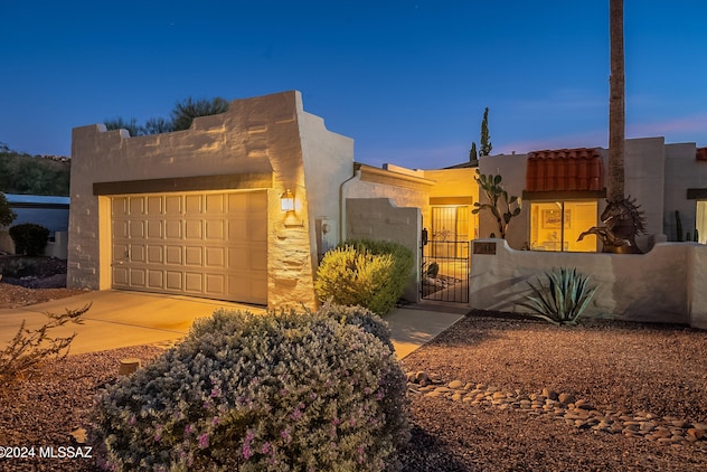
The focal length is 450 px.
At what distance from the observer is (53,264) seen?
49.3ft

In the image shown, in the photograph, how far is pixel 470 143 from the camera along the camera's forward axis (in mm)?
28325

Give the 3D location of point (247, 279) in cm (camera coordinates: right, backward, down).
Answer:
(-213, -914, 87)

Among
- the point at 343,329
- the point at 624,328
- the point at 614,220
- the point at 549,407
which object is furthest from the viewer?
the point at 614,220

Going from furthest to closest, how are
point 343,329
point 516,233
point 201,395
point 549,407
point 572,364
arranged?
point 516,233 → point 572,364 → point 549,407 → point 343,329 → point 201,395

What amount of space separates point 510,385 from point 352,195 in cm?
629

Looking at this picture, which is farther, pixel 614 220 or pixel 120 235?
pixel 120 235

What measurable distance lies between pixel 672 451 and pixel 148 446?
348cm

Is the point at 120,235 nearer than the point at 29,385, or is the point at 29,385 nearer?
the point at 29,385

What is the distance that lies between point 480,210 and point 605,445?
12.0 metres

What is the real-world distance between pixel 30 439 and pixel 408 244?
23.3 feet

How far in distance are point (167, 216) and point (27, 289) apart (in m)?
4.04

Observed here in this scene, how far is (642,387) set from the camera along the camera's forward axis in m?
4.54

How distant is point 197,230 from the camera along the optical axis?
383 inches

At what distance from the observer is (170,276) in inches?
400

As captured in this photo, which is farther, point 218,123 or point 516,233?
point 516,233

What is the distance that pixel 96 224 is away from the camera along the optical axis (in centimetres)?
1092

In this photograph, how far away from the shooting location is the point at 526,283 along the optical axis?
832 cm

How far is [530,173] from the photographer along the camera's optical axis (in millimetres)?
14137

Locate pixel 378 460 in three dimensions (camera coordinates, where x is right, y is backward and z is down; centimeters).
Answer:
(14, -255, 126)

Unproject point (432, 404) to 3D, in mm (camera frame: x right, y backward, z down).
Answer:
(714, -4121, 1525)

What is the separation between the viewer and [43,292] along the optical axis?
34.7ft

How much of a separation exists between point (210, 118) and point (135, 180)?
2.52 metres
